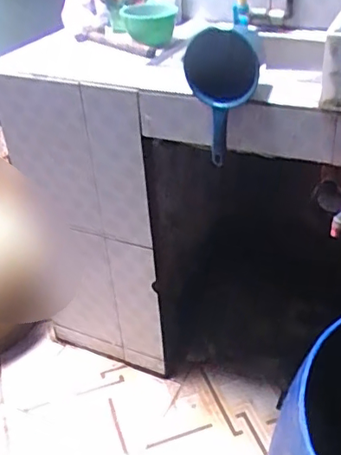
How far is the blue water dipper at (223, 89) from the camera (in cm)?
94.5
